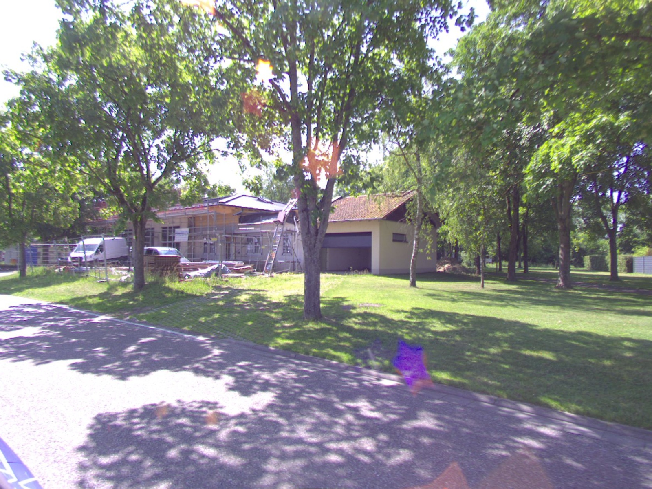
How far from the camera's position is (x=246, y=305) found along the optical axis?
11637mm

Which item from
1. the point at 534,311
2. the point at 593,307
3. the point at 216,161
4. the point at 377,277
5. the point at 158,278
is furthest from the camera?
the point at 377,277

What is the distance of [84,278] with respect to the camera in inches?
702

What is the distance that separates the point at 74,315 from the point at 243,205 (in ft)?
72.3

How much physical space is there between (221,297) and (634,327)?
10652mm

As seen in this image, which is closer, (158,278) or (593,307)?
(593,307)

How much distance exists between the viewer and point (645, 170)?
14.7m

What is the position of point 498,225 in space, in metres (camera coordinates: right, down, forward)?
(8.04, -0.85, 19.10)

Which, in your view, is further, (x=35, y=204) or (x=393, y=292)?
(x=35, y=204)

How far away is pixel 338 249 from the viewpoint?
30339mm

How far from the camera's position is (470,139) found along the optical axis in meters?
6.09

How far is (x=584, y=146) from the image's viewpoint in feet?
34.1

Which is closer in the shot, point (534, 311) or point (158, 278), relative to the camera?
point (534, 311)

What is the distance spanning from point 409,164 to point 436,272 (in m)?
12.2

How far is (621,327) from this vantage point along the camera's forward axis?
8.20 m

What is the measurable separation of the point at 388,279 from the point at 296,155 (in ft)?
41.1

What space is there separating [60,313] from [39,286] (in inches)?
363

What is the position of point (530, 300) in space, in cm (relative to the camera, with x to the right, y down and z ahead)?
(617, 165, 1241)

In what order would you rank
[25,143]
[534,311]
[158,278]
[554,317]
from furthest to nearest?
[158,278] > [25,143] > [534,311] > [554,317]

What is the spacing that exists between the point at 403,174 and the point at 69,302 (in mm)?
13896

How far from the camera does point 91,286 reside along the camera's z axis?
1549 cm

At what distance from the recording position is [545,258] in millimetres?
71618

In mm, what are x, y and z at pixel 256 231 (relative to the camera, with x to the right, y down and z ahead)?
(-4988, -904, 29167)
